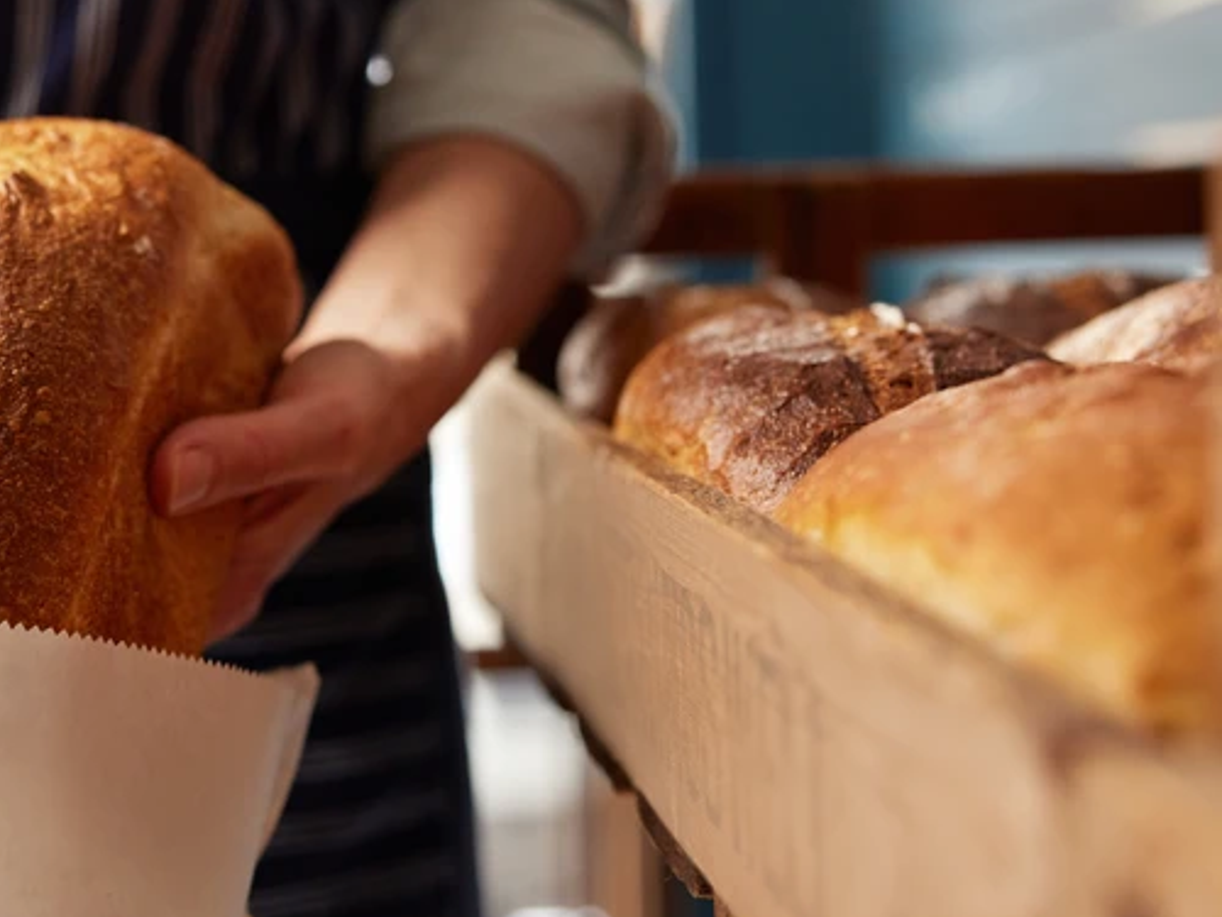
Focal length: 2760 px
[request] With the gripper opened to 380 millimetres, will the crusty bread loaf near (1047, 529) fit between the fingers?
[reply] Yes
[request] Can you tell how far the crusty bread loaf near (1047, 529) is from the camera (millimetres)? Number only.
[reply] 1149
